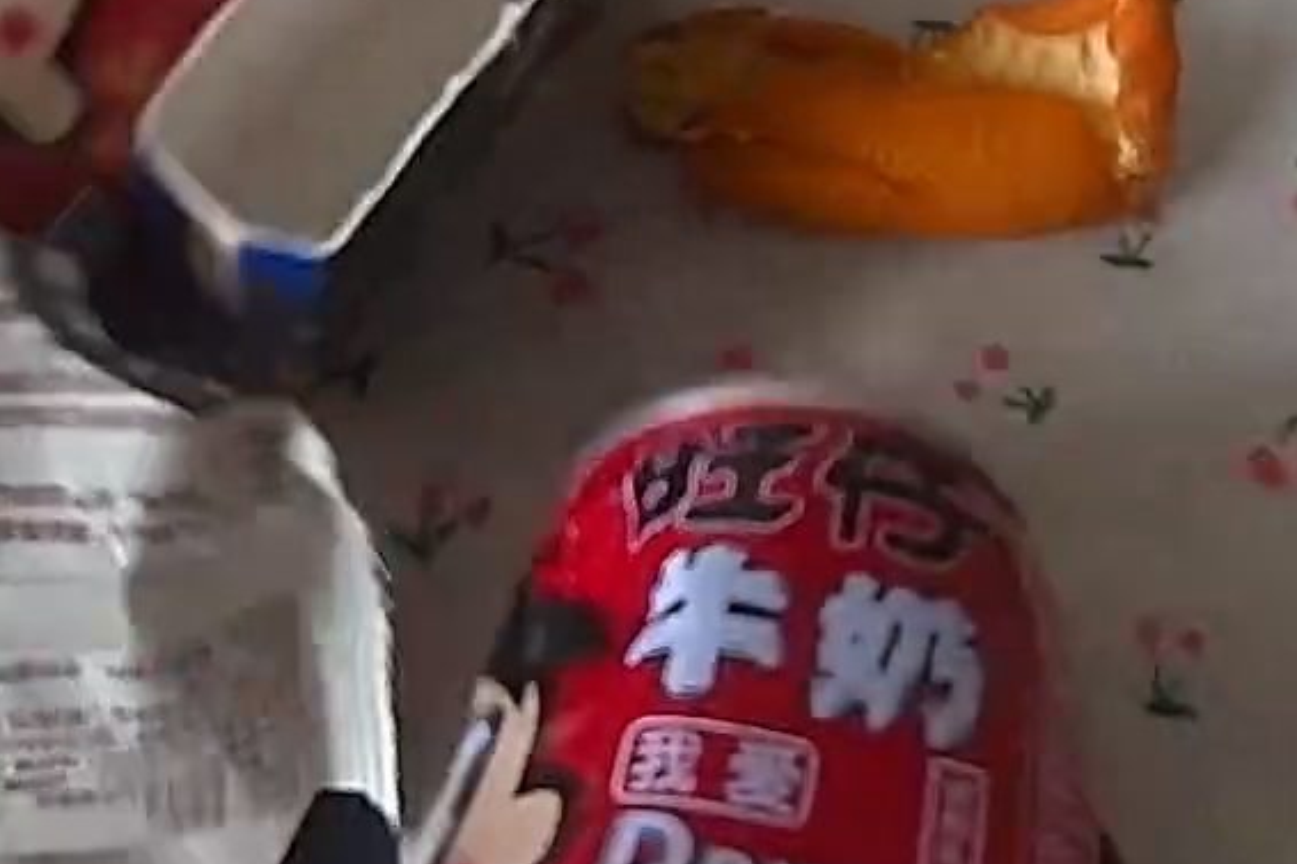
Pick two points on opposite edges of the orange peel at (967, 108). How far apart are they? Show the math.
Physical size ≈ 6.5 cm
Opposite edges: (679, 153), (1178, 76)
Size in pixels = √((1178 - 679)² + (153 - 76)²) = 505 px
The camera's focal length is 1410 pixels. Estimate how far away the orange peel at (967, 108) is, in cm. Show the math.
Depth = focal length × physical size / size in pixels = 1410 × 6.5 / 505 = 18.1 cm
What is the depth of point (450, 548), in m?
0.163
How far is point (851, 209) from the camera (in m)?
0.176
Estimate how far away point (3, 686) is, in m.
0.118
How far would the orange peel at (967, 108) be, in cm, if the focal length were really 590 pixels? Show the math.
Depth = focal length × physical size / size in pixels = 590 × 6.5 / 505 = 7.6 cm
